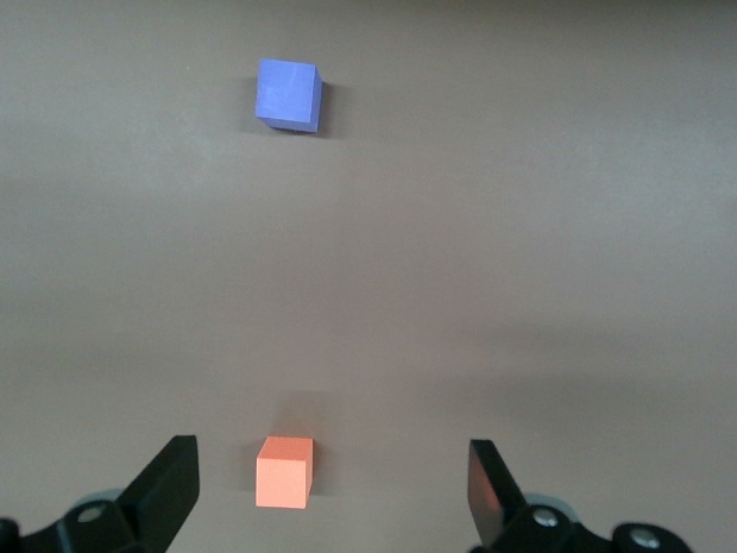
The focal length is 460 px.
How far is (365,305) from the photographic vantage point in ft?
1.901

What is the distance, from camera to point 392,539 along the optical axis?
622 mm

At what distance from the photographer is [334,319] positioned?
582 millimetres

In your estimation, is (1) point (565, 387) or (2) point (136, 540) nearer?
(2) point (136, 540)

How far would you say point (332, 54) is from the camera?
54.0 centimetres

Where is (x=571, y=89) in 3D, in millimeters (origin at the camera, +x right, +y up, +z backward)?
(240, 221, -542)

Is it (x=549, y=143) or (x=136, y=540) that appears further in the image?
(x=549, y=143)

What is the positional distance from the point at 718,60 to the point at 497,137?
0.270 m

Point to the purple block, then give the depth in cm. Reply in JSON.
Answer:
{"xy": [288, 93], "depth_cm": 49.0}

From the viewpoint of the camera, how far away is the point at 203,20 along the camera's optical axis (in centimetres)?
53.6

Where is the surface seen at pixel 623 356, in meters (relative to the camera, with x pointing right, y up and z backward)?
(0.326, -0.102, -0.585)

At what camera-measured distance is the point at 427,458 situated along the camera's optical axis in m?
0.606

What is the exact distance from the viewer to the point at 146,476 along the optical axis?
0.125 meters

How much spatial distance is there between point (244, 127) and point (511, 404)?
1.585 feet

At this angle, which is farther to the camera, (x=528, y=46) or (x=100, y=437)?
(x=100, y=437)

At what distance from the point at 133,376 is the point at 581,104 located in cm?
65.4

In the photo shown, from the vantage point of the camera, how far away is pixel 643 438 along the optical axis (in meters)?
0.599

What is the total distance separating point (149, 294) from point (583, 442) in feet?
1.951

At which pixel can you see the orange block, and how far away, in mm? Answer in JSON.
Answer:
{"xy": [283, 472], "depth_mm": 546}
